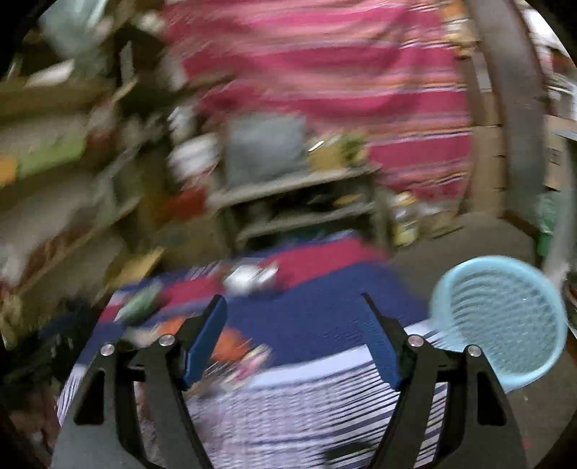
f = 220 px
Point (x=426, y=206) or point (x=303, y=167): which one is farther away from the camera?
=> point (x=426, y=206)
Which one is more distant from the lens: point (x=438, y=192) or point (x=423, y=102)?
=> point (x=438, y=192)
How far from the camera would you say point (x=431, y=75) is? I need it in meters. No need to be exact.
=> about 0.97 meters
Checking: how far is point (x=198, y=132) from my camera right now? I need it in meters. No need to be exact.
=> about 1.08 meters
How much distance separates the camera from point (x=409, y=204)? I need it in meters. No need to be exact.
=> about 1.13 meters
